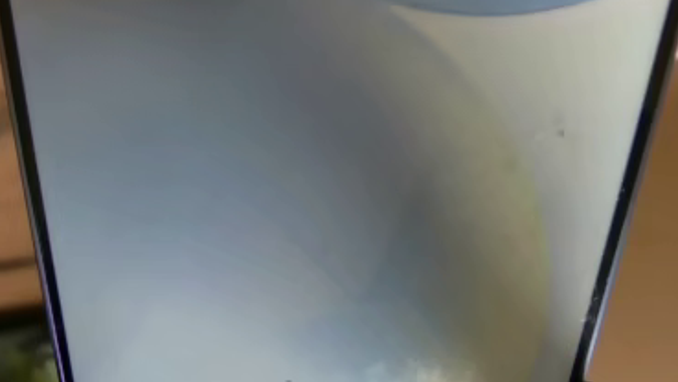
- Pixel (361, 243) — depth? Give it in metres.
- 0.075 m.
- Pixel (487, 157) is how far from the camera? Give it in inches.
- 2.8 in.
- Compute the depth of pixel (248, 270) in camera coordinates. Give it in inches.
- 3.0 in.
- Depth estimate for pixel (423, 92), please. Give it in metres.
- 0.068 m.
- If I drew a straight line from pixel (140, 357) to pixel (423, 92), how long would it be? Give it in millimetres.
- 50 mm.
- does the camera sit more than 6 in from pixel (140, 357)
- No.
